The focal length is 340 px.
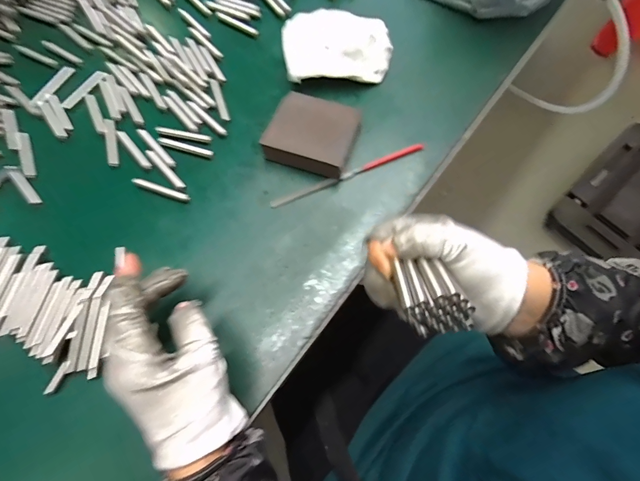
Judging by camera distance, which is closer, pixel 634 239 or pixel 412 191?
pixel 412 191

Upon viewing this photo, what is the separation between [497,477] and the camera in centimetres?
21.5

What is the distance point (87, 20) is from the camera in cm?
41.4

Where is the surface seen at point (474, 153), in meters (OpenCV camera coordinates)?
(0.339, -0.191, 0.742)

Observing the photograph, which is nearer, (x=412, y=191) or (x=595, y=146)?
(x=412, y=191)

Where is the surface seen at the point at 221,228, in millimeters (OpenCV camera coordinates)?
(-93, -11, 319)

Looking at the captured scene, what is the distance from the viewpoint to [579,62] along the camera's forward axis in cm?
48.6

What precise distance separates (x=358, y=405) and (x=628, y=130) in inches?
50.70

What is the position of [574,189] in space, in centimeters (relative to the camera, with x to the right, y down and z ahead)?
(78.8, -15.6, 104.4)

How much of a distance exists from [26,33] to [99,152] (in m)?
0.217

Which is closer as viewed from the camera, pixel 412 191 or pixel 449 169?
pixel 412 191

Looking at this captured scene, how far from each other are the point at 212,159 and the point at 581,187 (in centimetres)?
116.6

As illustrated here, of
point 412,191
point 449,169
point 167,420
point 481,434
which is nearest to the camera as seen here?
point 167,420

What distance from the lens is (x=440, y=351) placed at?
428 millimetres

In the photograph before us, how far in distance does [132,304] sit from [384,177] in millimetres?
237

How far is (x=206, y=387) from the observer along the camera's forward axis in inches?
8.28

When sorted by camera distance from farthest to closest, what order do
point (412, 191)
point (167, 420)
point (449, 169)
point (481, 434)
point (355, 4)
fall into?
point (449, 169), point (355, 4), point (412, 191), point (481, 434), point (167, 420)

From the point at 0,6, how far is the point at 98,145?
0.261m

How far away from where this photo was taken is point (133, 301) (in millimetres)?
211

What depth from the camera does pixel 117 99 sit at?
0.370 metres

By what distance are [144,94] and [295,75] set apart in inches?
6.69

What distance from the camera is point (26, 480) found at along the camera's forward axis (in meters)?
0.400

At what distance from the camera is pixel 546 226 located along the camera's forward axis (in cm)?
105.6
